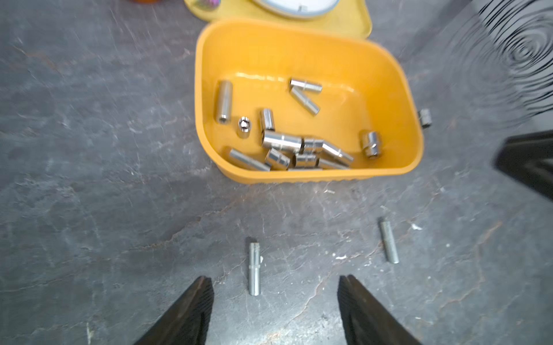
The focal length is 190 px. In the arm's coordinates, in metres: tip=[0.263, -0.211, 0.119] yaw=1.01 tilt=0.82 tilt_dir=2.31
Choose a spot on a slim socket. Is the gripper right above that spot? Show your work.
Slim socket: at (254, 268)
Going straight down, the gripper lands at: (244, 261)
Offset right in the image ≈ 0.008 m
Offset up in the image ≈ -0.005 m
Image right, in the arm's axes = (cos(yaw), sin(yaw)) = (cos(1.01), sin(1.01)) = (0.532, 0.847)
Image up, in the arm's axes = (-sin(yaw), cos(yaw)) = (-0.847, 0.532)
Move = offset right × image right + offset up × image up = 0.008 × (0.532, 0.847) + (-0.005) × (-0.847, 0.532) = (0.008, 0.004) m
Goal = tip + move = (0.263, -0.211) + (0.008, 0.004) = (0.271, -0.207) m
Distance to move = √(0.008² + 0.004²) = 0.009 m
Lined up (within 0.02 m)? 0.009 < 0.02, so yes
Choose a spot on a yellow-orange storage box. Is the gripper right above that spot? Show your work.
Yellow-orange storage box: at (269, 44)
Going straight down, the gripper lands at: (244, 261)
Offset right in the image ≈ 0.013 m
Offset up in the image ≈ 0.224 m
Image right, in the arm's axes = (cos(yaw), sin(yaw)) = (cos(1.01), sin(1.01)) = (0.532, 0.847)
Image up, in the arm's axes = (-sin(yaw), cos(yaw)) = (-0.847, 0.532)
Move = offset right × image right + offset up × image up = 0.013 × (0.532, 0.847) + 0.224 × (-0.847, 0.532) = (-0.183, 0.130) m
Goal = tip + move = (0.263, -0.211) + (-0.183, 0.130) = (0.080, -0.081) m
Distance to move = √((-0.183)² + 0.130²) = 0.224 m
Lined up (within 0.02 m)? 0.224 ≥ 0.02, so no
